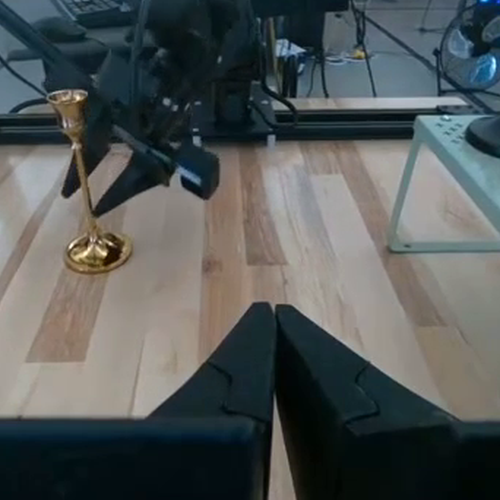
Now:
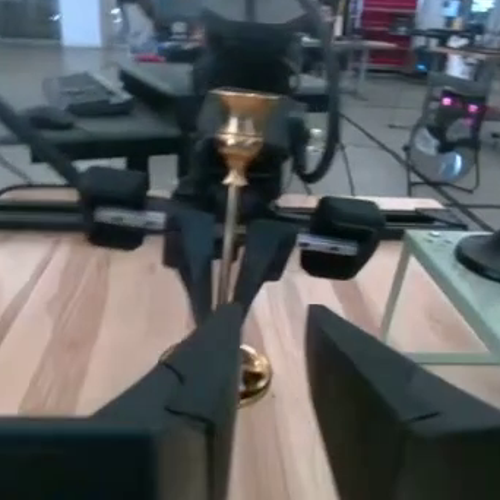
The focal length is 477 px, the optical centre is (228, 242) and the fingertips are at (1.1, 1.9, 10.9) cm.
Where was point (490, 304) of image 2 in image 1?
[496, 181]
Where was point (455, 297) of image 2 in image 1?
[464, 179]
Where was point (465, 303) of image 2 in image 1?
[473, 184]
